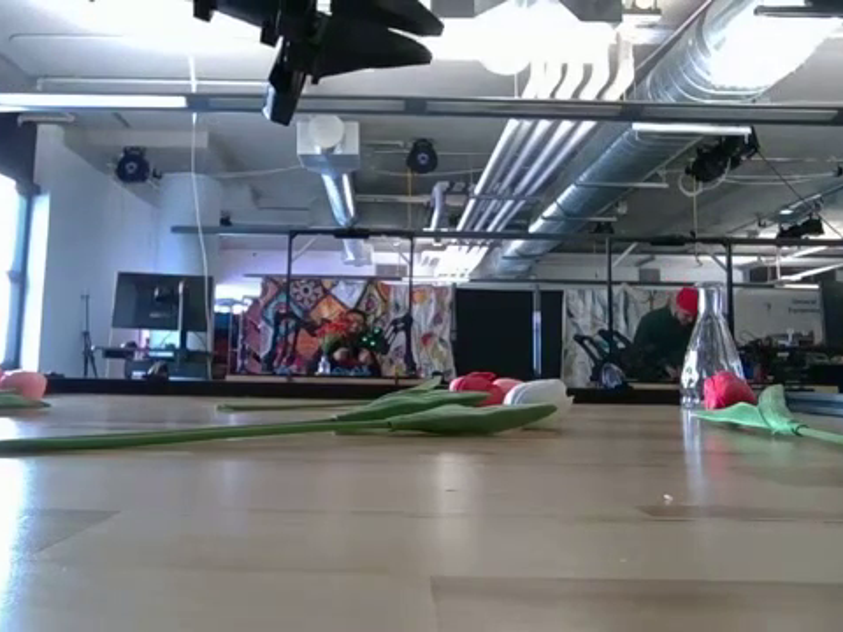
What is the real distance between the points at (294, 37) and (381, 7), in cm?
6.2
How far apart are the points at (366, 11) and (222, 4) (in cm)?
8.6
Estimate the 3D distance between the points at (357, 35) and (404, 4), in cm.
3.9
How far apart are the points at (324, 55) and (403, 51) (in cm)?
5.1
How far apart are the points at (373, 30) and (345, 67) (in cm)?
3.1
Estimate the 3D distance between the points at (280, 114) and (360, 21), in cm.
8.3
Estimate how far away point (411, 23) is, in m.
0.345
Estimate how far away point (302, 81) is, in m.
0.436
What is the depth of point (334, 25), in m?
0.367
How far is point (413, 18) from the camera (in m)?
0.343
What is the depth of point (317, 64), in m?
0.361
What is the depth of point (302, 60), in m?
0.371
